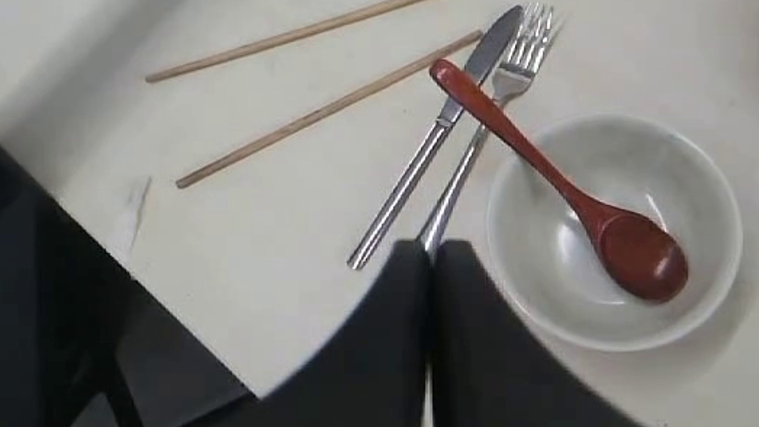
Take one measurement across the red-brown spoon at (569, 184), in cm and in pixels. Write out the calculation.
Physical span ≈ 17.7 cm
Edges: (444, 59), (677, 292)
Span in pixels = √((677 - 444)² + (292 - 59)²) = 330 px
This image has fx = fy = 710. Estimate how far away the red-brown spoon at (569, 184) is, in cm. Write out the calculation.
Depth = focal length × physical span / span in pixels = 710 × 17.7 / 330 = 38.1 cm
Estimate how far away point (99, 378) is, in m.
0.605
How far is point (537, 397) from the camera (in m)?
0.071
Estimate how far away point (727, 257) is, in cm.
35.6
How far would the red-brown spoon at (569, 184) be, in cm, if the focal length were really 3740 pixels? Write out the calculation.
Depth = focal length × physical span / span in pixels = 3740 × 17.7 / 330 = 200.6 cm
